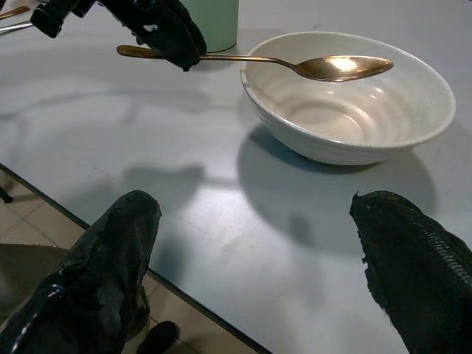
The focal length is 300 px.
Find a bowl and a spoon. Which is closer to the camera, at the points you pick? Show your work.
Bowl: at (364, 121), depth: about 27.4 cm
Spoon: at (336, 68), depth: about 24.0 cm
Comparison: 24.0 < 27.4
Closer: spoon
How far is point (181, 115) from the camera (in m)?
0.294
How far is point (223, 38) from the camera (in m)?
0.368
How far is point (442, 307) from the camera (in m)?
0.061
